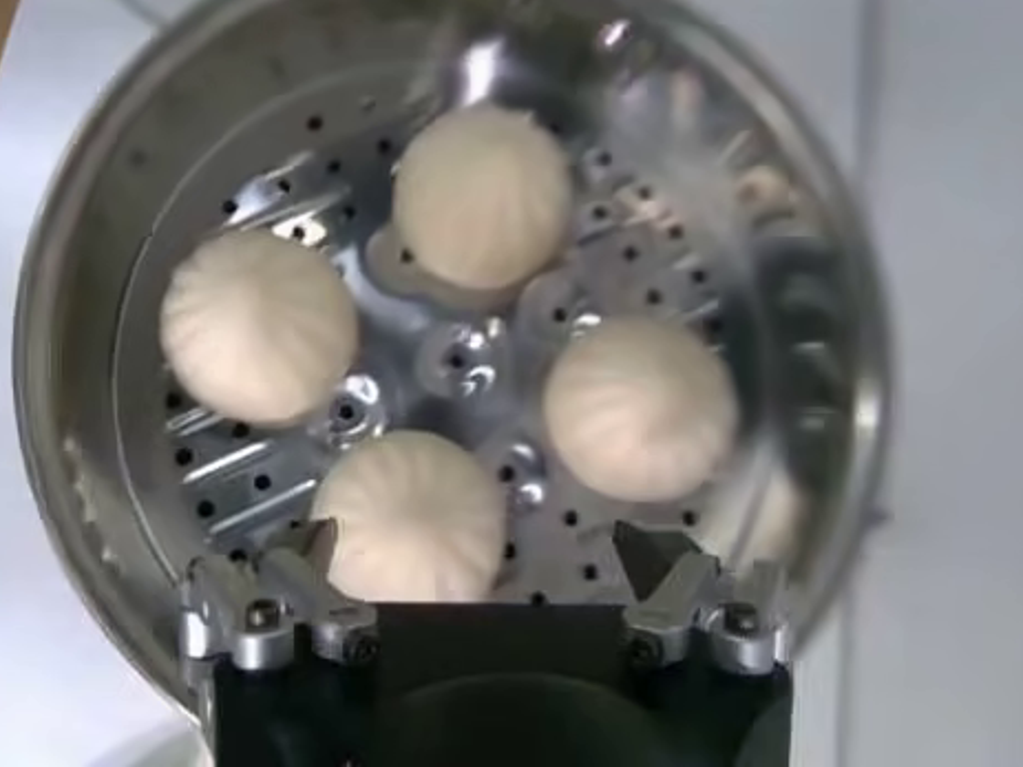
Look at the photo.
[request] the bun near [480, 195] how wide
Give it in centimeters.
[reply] 7.2 centimeters wide.
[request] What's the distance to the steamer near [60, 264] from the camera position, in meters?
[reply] Close to 0.243 meters.
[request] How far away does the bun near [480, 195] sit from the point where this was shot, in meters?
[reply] 0.276 meters, roughly.
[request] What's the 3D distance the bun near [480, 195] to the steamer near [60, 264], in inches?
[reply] ~5.9 inches
